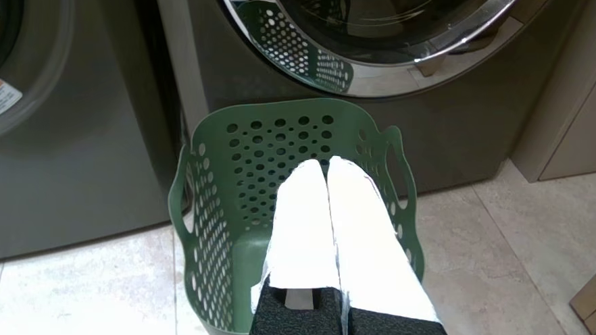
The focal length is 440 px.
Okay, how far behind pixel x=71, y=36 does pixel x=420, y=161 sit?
About 282 millimetres
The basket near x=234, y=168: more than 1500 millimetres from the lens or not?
No
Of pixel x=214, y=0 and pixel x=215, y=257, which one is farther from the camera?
Pixel x=215, y=257
